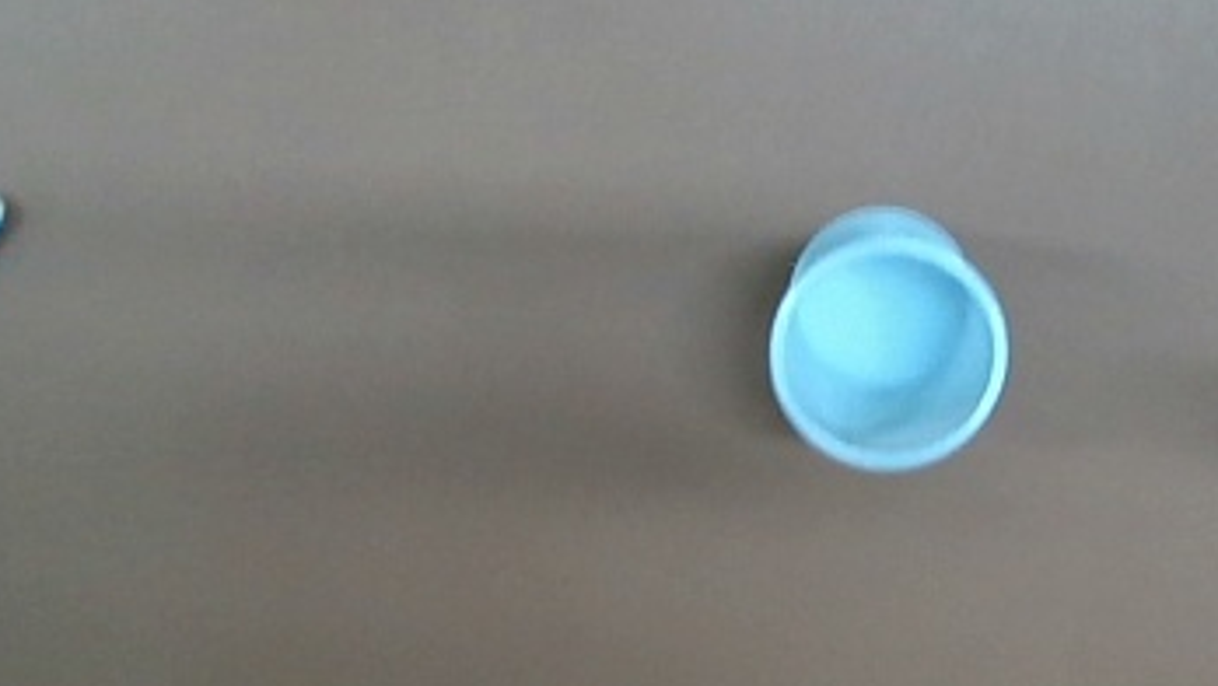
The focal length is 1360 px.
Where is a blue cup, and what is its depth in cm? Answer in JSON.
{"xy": [887, 344], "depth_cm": 59.3}
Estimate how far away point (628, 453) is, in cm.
63.0
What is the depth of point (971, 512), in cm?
62.8
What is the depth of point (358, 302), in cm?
62.2
